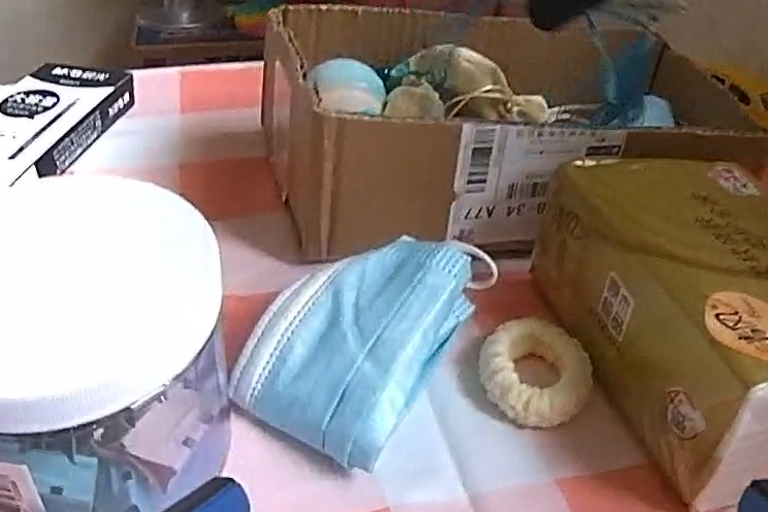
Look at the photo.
Q1. Turn this photo 90° to the right: does the blue face mask end up above or below the white lid?
A1. below

Q2. If a cursor that belongs on the blue face mask sat on the white lid instead, which way would it be off, left or right?
A2. left

